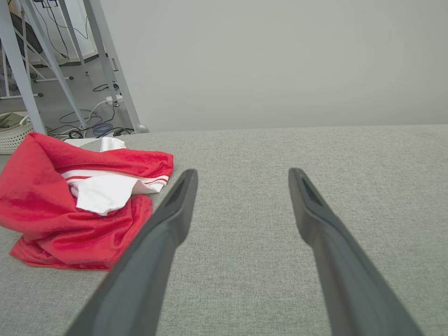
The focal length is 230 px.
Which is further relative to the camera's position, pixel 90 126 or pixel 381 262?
pixel 90 126

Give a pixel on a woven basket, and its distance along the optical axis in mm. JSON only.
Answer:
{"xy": [2, 138], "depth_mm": 1103}

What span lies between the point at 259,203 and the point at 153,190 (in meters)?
0.14

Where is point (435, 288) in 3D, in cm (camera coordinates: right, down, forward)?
(19.5, 11.2, 19.5)

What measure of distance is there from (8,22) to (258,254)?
44.67 inches

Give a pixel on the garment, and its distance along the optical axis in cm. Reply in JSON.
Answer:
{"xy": [38, 201], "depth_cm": 24.3}

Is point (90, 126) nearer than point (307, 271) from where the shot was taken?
No

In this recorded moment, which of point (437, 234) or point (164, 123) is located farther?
point (164, 123)

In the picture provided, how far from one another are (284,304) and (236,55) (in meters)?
0.57

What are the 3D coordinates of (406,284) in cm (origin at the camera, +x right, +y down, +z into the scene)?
(16.9, 10.9, 20.1)

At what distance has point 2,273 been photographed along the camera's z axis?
25.8cm

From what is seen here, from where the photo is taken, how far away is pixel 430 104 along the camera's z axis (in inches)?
23.00

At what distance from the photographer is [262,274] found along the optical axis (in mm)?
225

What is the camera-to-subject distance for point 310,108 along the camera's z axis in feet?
2.12

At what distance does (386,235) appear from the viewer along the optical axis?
239 millimetres

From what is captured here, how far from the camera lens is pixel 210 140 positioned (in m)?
0.44

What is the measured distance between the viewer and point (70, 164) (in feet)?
0.96

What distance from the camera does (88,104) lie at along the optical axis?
1.67 metres

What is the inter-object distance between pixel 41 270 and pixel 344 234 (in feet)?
1.04
